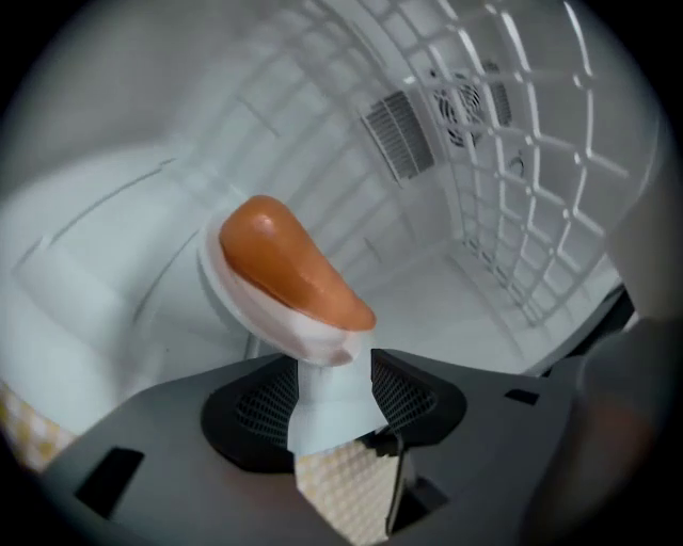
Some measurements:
- the fridge at <471, 309> → pixel <268, 137> length: 27.1 centimeters
- the fridge at <471, 309> camera distance: 15.8 centimeters
- est. distance pixel <467, 263> to pixel <463, 306>: 5.9 centimeters
- depth to pixel <367, 230>: 18.2 centimeters
- pixel <463, 306> depth value: 16.6 centimeters
- pixel <409, 340> camera range: 18.9 centimeters
- 3D distance between pixel <367, 230> and pixel <409, 340>: 14.8 centimeters
